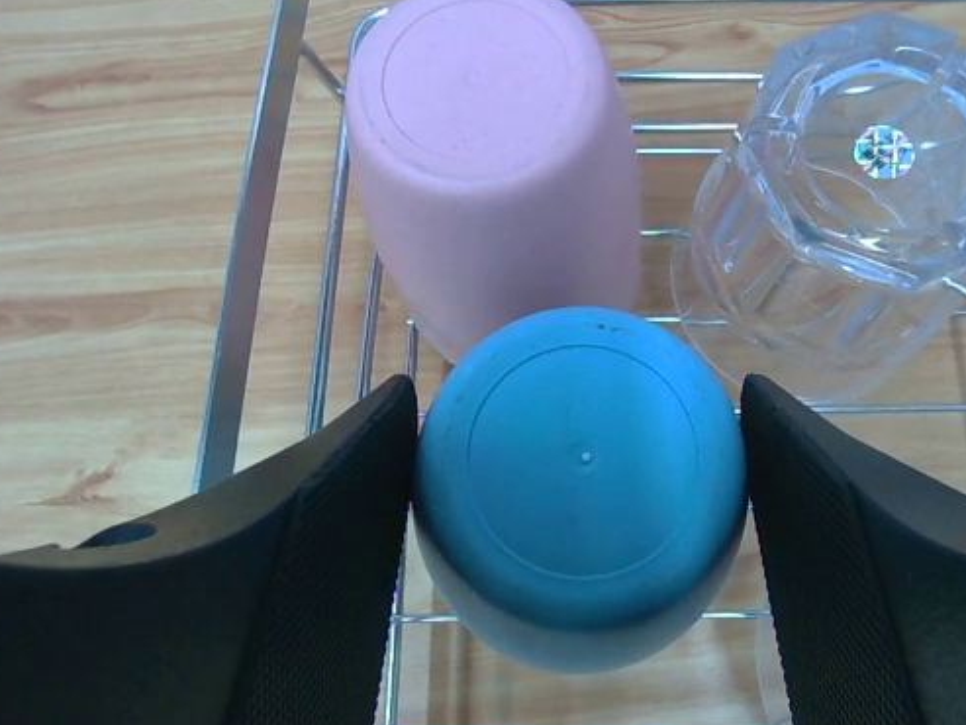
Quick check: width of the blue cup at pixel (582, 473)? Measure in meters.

About 0.05 m.

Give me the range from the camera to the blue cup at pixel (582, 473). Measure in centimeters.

About 12 cm.

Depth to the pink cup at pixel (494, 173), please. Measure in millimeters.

About 141 mm.

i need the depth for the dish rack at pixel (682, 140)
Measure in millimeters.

About 295 mm.

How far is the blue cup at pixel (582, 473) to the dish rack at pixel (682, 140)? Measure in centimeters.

About 20 cm.

